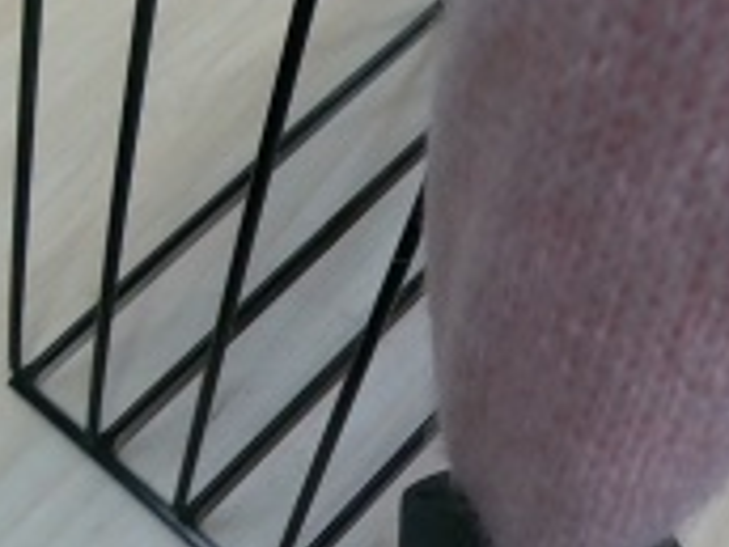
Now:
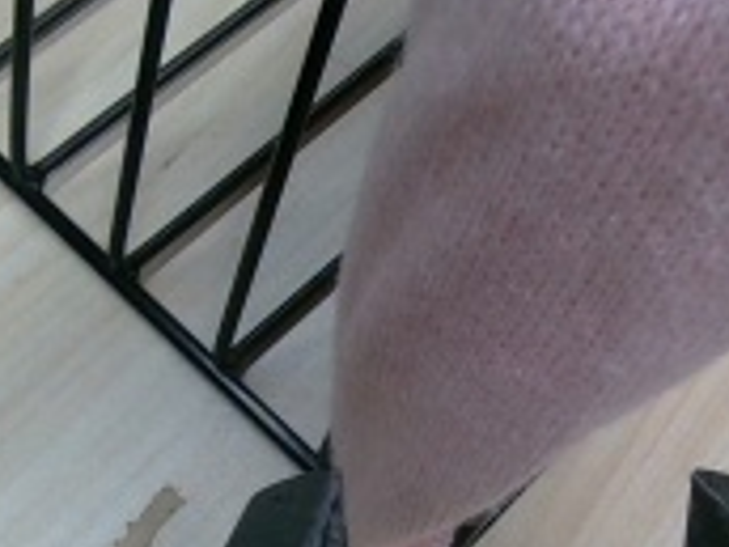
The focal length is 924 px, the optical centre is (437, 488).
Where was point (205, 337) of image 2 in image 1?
out of view
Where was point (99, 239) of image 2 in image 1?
[163, 487]
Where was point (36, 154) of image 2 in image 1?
[107, 417]
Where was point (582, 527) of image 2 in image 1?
out of view
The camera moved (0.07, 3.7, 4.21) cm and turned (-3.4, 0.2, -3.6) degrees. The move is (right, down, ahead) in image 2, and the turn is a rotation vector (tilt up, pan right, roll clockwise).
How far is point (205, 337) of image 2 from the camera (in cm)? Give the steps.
Match in image 1: out of view, so can't triangulate
Estimated depth ≈ 20.3 cm
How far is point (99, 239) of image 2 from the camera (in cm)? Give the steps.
Match in image 1: (163, 487)
Lens distortion: small
Without the rotation = (163, 487) rotated by (3.4, -0.2, 3.6) degrees = (161, 415)
Disparity in y = 415 - 239 = 176 px
Pixels from centre = 415 - 488 = -73 px
Depth = (focal length · move down - pixels from centre · move ahead) / disparity = (924 · 3.7 - (-73) · 4.21) / 176 = (3418.8 - (-307.33)) / 176 = 3726.13 / 176 = 21.2 cm
